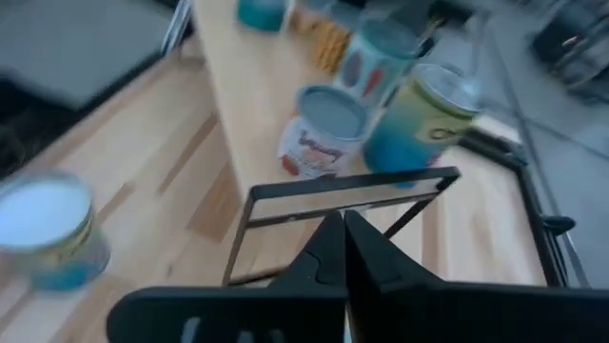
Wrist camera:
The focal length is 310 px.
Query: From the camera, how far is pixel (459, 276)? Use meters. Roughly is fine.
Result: 0.44 m.
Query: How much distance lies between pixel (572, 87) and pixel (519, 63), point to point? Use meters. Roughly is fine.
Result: 0.66 m.
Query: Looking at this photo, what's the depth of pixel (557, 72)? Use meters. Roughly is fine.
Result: 3.78 m.
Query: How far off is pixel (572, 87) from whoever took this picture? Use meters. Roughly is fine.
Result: 3.69 m.
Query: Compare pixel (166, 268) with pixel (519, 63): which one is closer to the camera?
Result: Pixel (166, 268).
